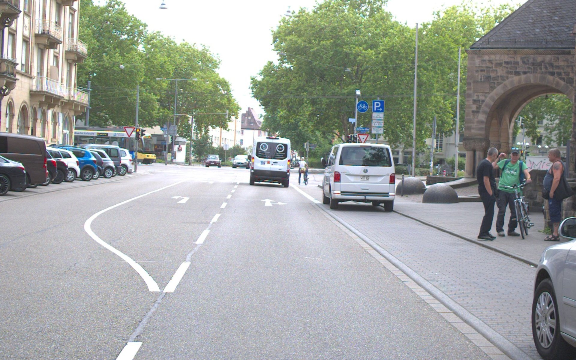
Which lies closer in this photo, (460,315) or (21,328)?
(21,328)

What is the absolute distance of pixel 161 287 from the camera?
450 inches

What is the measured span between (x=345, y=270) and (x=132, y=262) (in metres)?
2.86

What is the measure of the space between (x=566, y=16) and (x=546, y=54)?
245cm

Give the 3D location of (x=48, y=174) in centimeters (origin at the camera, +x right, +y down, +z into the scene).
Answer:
(-791, -7, 3423)

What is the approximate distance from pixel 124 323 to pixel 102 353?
1370mm

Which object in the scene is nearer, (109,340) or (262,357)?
(262,357)

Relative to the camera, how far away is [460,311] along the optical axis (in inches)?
402

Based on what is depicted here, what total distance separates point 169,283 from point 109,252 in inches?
138

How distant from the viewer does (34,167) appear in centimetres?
3397

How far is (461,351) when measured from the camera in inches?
320

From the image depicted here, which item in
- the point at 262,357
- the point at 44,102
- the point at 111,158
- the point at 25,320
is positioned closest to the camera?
the point at 262,357

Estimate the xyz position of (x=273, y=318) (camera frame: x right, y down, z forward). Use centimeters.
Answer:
(-12, 130, 944)

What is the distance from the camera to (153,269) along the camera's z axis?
13.1 metres

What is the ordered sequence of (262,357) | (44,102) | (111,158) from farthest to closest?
(44,102) > (111,158) > (262,357)

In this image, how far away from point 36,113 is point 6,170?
3294 cm

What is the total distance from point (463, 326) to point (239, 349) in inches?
95.2

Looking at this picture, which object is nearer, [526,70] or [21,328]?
[21,328]

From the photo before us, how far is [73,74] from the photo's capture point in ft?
243

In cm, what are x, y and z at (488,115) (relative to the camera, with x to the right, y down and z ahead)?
(957, -288, 4858)

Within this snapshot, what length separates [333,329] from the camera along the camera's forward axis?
8936 millimetres

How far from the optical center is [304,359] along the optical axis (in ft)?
24.9

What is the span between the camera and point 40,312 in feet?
31.2
